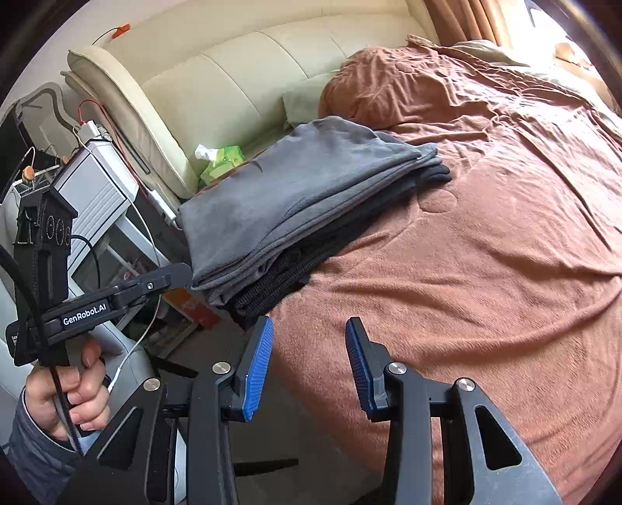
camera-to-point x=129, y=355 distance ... 16 in
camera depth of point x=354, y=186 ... 11 in
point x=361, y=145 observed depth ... 13 in
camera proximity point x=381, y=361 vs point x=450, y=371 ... Point x=381, y=361
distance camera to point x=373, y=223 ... 12 in
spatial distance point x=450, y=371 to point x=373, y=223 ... 8 in
